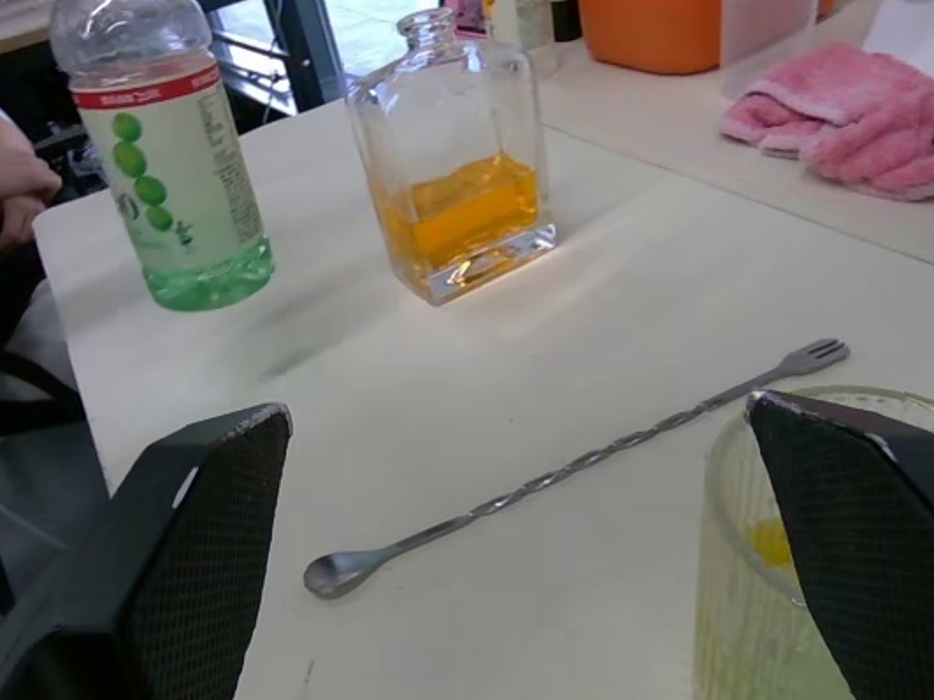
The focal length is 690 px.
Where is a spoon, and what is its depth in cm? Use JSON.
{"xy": [339, 572], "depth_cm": 26.2}
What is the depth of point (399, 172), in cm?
35.6
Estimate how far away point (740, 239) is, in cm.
39.4
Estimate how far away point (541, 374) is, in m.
0.33
